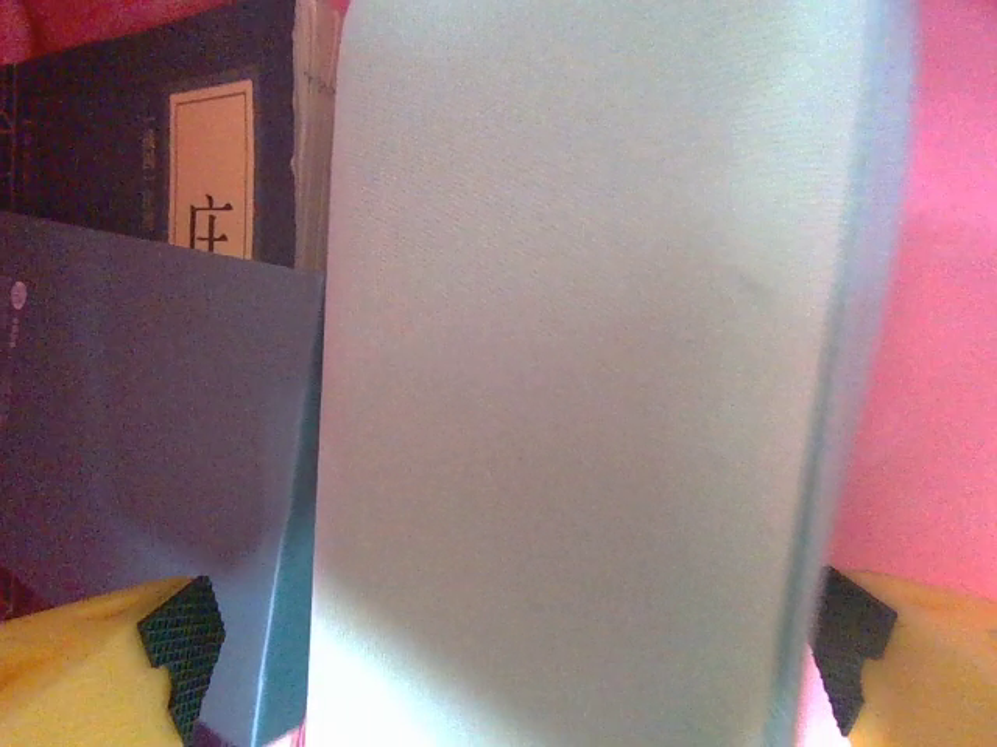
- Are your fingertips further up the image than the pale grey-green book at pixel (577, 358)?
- no
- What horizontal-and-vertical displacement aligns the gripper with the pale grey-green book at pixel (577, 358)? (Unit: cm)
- right 1 centimeter; up 4 centimeters
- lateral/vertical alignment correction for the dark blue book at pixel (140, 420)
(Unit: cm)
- left 8 centimeters; up 0 centimeters
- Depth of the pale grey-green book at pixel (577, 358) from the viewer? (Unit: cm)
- 8 centimeters
